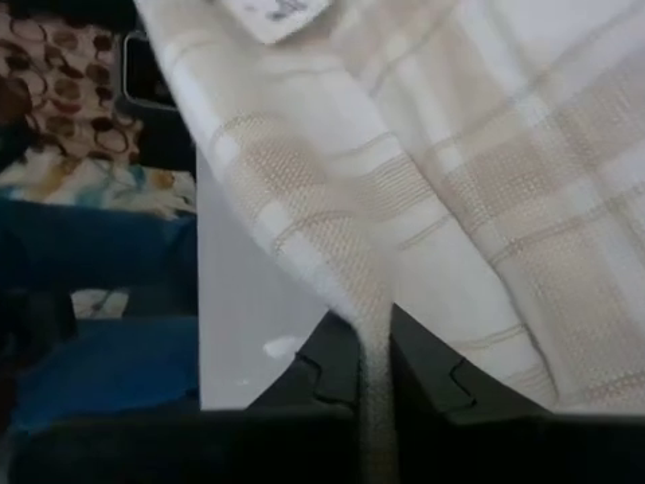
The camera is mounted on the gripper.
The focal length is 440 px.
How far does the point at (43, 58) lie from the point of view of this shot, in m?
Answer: about 1.822 metres
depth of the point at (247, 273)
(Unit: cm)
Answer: about 23.6 centimetres
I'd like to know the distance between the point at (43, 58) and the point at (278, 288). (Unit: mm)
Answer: about 2127 millimetres
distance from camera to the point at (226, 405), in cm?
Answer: about 25.3 centimetres
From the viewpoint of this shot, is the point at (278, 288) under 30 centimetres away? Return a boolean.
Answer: true
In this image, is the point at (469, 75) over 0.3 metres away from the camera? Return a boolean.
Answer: false
